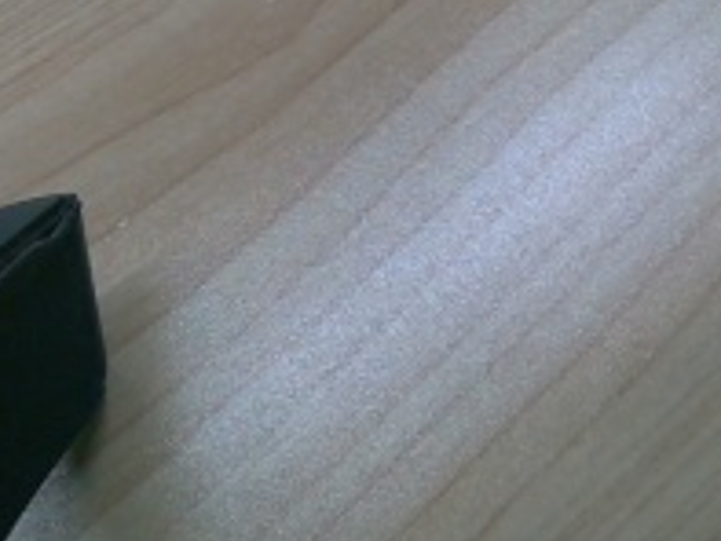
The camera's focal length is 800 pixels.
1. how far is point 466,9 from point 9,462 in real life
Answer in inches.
3.2 in
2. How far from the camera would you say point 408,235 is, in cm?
10.2 cm
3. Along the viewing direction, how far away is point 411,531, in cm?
8.9 cm
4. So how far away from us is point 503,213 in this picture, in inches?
4.0 in
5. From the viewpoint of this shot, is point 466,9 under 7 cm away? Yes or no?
no
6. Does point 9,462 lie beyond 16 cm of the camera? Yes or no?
no
